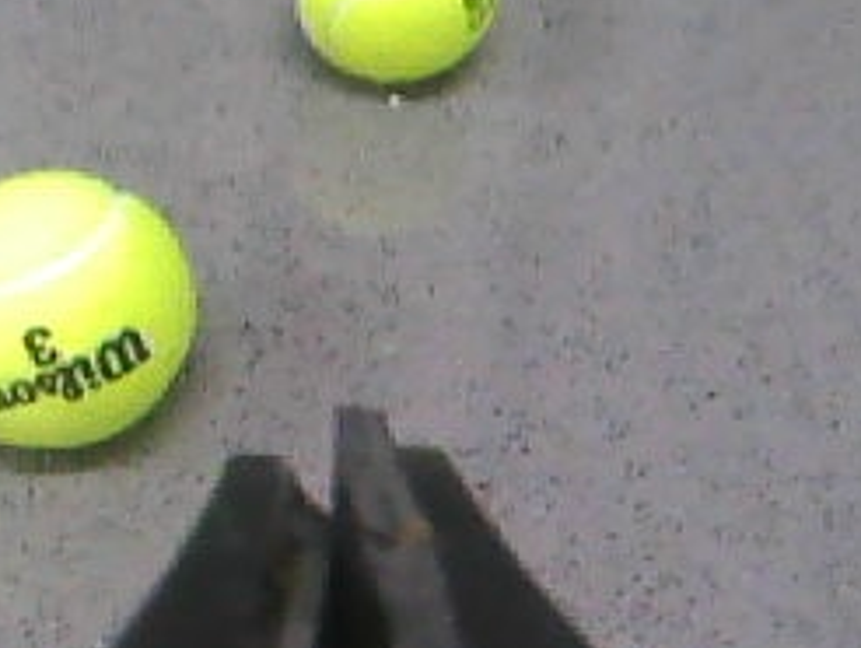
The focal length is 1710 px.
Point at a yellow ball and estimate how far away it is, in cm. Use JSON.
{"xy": [54, 295], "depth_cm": 39.5}
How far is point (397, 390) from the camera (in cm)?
45.6
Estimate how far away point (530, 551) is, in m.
0.417
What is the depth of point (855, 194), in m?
0.532
